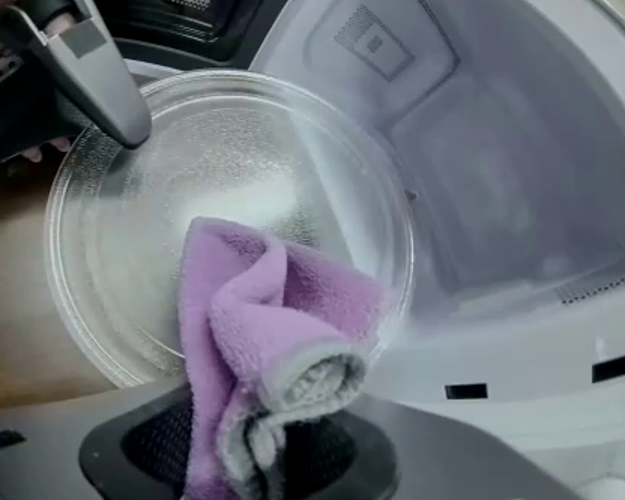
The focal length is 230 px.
depth offset the spot at pixel <403, 137> relative to the spot at pixel <123, 170>:
270 mm
the spot at pixel <248, 57> depth value:
195 mm
the spot at pixel <101, 319> distance to camera:
83 mm
the spot at pixel <371, 125> depth estimate:
359 mm
